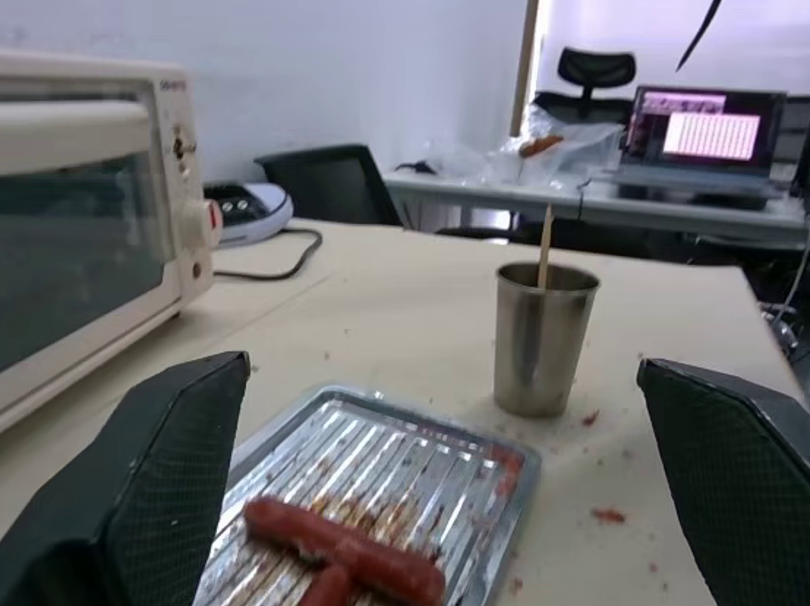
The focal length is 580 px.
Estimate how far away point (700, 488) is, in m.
0.082
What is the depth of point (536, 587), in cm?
23.3
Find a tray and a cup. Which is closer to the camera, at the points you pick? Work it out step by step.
Tray: at (440, 488), depth: about 28.5 cm
Cup: at (541, 322), depth: about 33.4 cm
Compare the depths: 28.5 < 33.4
Closer to the camera: tray
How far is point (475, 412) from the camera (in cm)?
35.9
